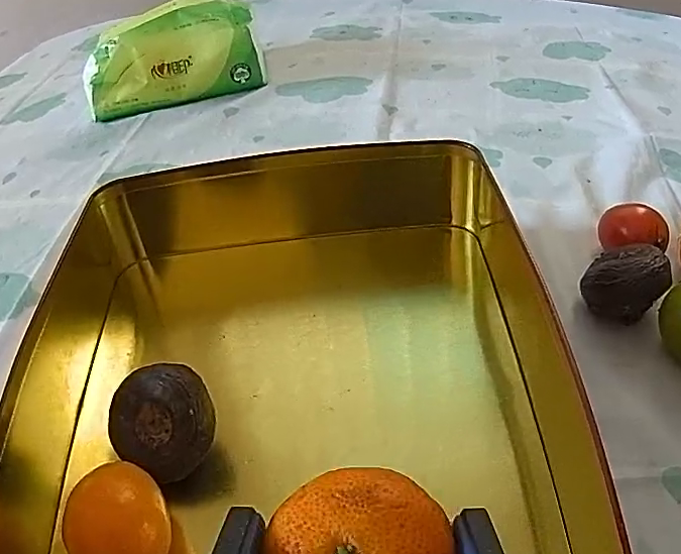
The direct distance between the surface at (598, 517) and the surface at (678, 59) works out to 0.498 meters.
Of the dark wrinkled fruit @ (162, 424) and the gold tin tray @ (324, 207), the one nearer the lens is the dark wrinkled fruit.
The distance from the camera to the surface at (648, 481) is 0.188 meters.
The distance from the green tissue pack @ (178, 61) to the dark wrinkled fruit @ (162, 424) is 0.327 meters.
